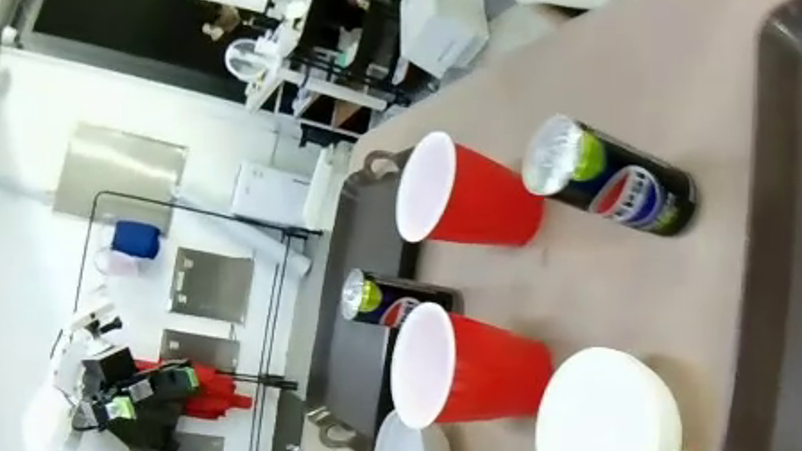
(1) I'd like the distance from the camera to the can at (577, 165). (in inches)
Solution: Looks like 14.4 in.
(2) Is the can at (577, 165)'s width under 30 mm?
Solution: no
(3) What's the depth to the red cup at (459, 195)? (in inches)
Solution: Estimated at 20.4 in.
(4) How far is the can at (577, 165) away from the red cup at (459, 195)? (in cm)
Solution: Around 17.1 cm, point to point.
